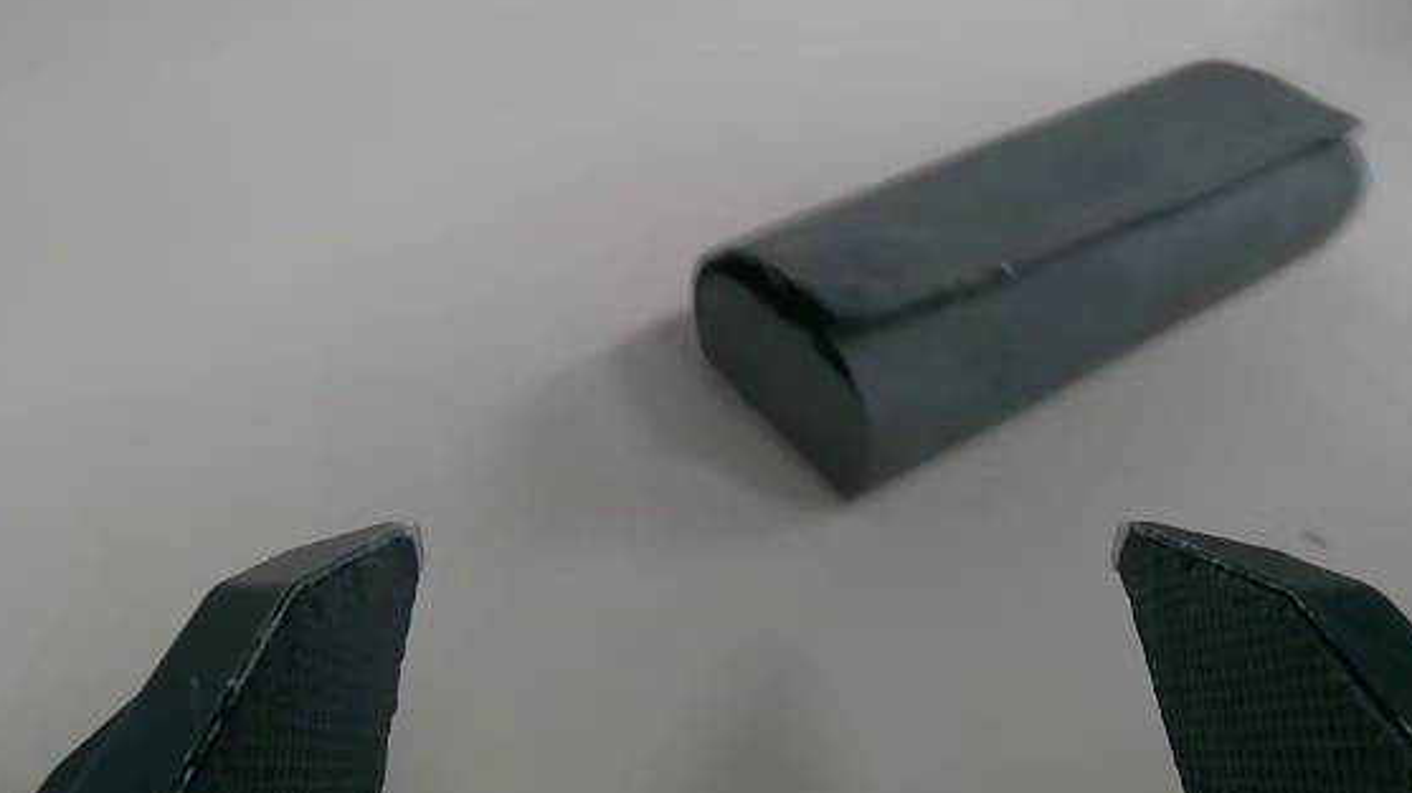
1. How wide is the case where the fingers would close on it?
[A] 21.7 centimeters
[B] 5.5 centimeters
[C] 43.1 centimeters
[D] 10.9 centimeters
B
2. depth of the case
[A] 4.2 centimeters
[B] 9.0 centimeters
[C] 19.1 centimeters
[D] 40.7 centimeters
C
